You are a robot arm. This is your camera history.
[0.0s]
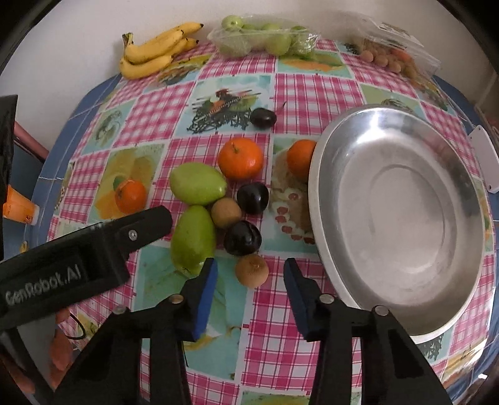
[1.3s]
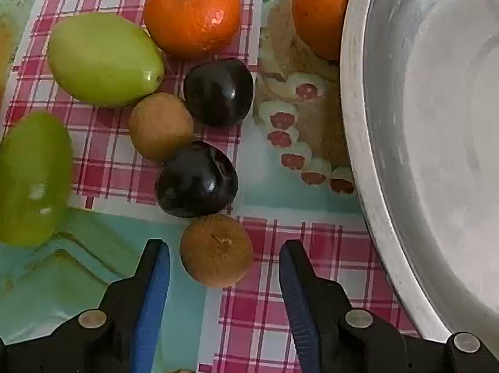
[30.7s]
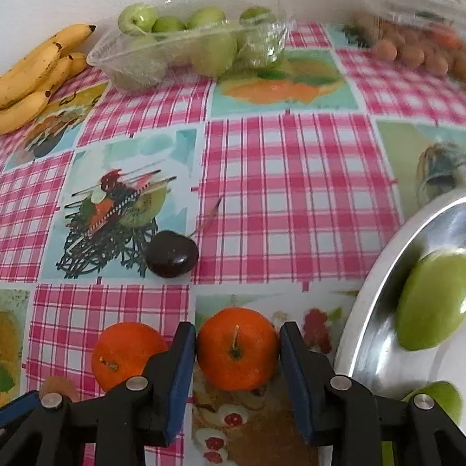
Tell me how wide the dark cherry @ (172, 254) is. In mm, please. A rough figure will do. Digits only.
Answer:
29
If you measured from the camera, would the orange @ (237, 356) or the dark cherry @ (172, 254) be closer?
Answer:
orange
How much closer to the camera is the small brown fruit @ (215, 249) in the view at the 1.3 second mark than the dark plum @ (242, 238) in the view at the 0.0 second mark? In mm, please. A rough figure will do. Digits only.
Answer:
21
